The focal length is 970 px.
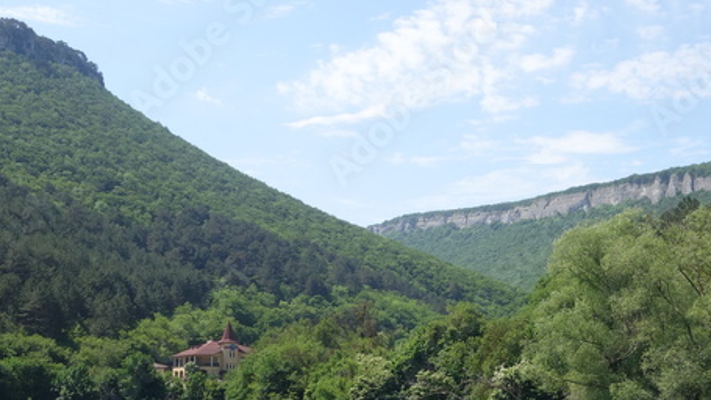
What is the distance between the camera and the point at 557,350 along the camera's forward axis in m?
55.8

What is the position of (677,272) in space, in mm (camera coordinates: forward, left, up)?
(53693, -17554, -4040)

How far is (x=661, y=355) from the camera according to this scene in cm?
5166

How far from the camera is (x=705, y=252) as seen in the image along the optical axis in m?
53.1

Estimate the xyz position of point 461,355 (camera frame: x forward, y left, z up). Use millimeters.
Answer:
(74071, -8100, -11966)

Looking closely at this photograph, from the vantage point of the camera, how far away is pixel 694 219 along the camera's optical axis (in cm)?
5500

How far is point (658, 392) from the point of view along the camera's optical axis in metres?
53.2

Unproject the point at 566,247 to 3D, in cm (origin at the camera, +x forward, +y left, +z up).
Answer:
(5739, -1233, -286)

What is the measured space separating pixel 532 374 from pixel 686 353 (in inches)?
471

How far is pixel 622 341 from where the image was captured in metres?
55.3

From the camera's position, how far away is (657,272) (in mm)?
53485

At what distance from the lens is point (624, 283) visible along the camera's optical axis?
56080 mm

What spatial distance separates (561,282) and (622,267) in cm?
761

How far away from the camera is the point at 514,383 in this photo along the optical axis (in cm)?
6588
